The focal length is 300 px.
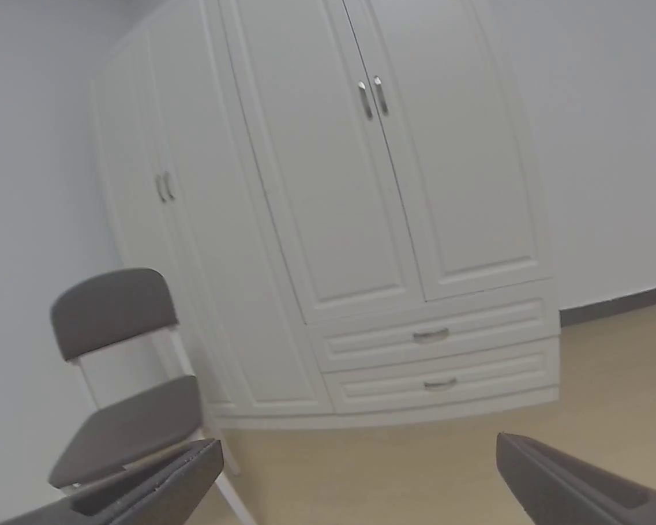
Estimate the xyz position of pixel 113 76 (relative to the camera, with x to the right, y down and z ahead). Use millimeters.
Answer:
(-942, -825, 1054)

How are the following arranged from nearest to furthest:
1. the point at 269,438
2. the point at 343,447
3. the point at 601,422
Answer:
the point at 601,422, the point at 343,447, the point at 269,438

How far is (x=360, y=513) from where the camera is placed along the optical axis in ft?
2.093

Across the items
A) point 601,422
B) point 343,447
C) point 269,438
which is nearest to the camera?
point 601,422

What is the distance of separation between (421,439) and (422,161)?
86.6 centimetres

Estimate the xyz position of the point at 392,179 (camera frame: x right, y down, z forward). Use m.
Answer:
(0.176, -0.233, 0.816)

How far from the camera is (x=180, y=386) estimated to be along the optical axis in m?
0.749

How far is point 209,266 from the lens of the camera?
1058 mm

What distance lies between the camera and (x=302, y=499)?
0.739 metres

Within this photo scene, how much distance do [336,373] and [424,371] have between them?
11.89 inches

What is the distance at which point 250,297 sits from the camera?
103.0 centimetres

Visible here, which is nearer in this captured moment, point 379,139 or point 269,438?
point 379,139

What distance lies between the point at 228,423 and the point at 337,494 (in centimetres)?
68.4

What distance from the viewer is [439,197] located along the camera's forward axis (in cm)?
78.4

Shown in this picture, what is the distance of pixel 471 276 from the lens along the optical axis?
79.3 centimetres

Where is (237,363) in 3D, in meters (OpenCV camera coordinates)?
(-0.360, 0.387, 1.112)

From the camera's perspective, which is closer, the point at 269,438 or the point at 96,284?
the point at 96,284

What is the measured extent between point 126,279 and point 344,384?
0.783 metres

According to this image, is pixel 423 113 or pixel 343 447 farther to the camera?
pixel 343 447

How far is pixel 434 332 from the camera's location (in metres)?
0.849

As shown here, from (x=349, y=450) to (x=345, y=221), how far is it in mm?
763

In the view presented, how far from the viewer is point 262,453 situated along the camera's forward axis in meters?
1.012

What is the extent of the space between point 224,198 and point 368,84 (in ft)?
1.888
